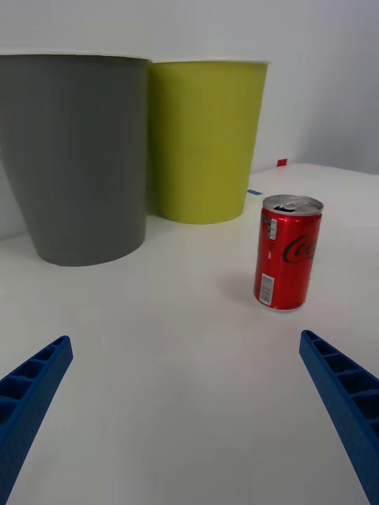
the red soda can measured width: 4.9 centimetres
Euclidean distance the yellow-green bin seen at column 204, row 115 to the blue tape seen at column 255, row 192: 26.6 centimetres
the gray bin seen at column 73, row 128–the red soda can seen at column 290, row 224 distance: 22.8 centimetres
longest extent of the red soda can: 10.8 centimetres
